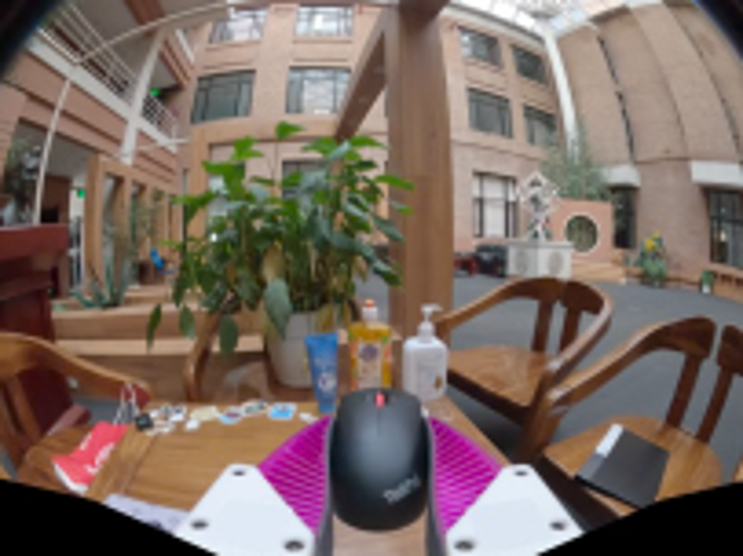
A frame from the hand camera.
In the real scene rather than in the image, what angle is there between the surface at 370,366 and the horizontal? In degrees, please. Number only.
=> 88
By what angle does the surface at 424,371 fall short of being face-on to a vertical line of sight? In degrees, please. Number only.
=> 90
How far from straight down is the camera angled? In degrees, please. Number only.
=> 83
